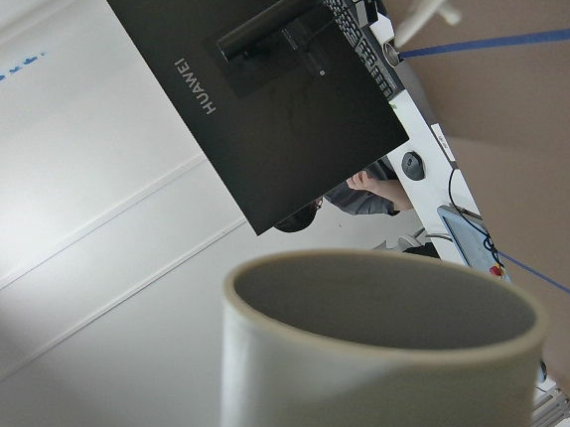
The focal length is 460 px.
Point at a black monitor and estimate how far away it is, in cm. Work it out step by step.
Position in the image: (285, 120)
Opposite edges: (175, 106), (327, 9)
Span in the image = sqrt((327 - 175)^2 + (106 - 9)^2) = 180 px
Actual span ≈ 31.7 cm
Depth = focal length * actual span / span in the image = 460 * 31.7 / 180 = 81.0 cm
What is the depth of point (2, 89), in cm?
230.8
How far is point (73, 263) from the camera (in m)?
2.568
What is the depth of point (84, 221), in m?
2.527
